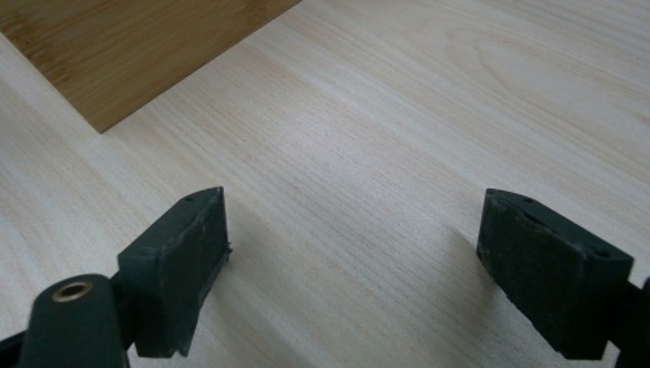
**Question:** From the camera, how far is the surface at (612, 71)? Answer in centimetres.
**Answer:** 14 cm

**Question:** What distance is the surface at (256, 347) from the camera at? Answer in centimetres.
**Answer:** 9 cm

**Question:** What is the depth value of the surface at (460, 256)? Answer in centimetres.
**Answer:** 10 cm

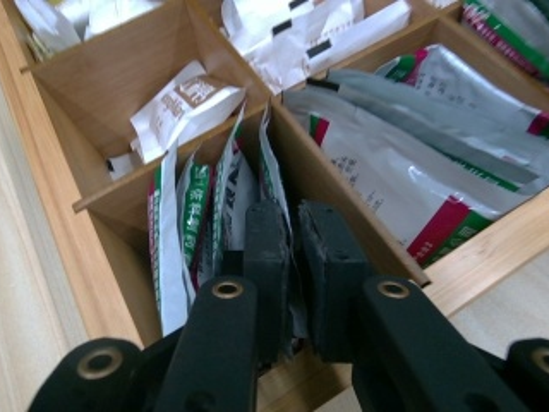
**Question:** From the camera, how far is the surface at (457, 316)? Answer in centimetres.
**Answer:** 16 cm

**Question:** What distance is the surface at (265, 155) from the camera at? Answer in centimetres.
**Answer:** 12 cm

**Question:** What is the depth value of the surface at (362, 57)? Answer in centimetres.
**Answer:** 13 cm

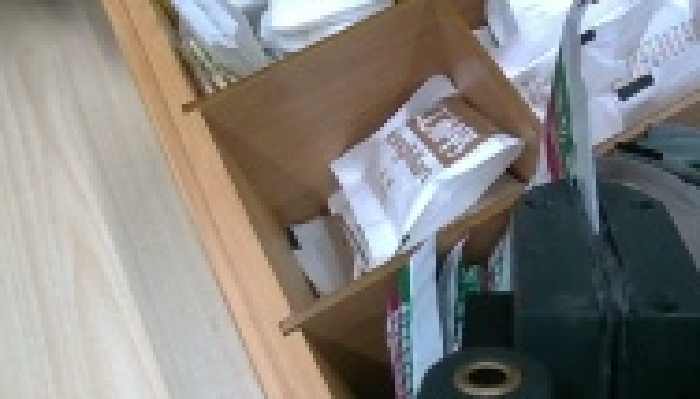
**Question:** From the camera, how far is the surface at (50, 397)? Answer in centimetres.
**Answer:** 27 cm

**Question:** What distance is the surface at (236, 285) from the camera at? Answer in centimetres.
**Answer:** 18 cm

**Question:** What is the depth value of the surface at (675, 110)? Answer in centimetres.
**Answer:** 18 cm

